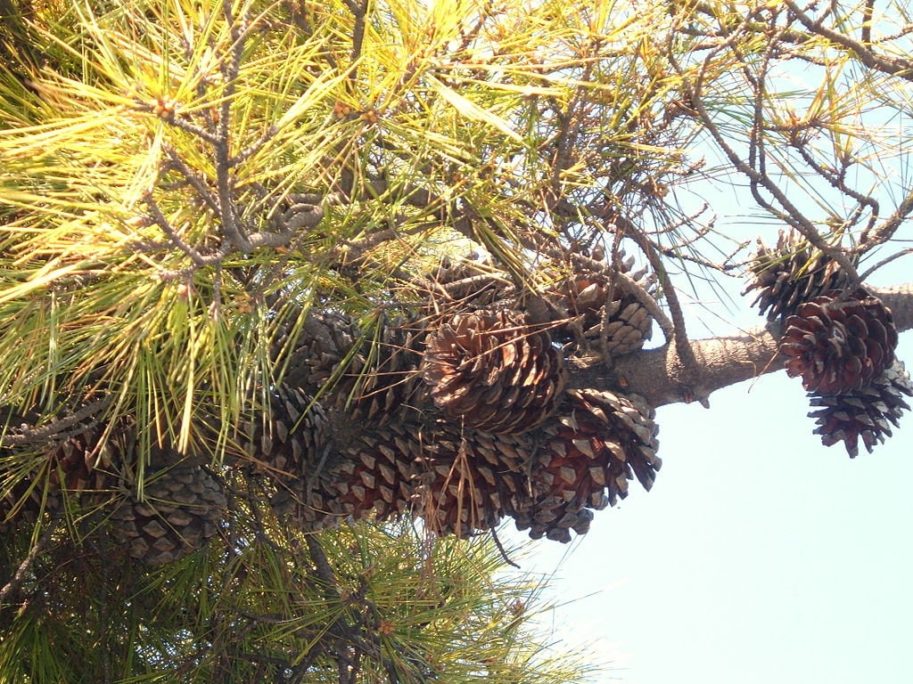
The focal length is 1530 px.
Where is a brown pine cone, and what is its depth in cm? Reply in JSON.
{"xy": [494, 373], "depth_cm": 80.5}
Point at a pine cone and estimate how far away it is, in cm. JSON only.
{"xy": [590, 460], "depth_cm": 83.5}
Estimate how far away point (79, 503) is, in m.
0.893
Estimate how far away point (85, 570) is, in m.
0.971
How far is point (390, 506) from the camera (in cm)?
85.3
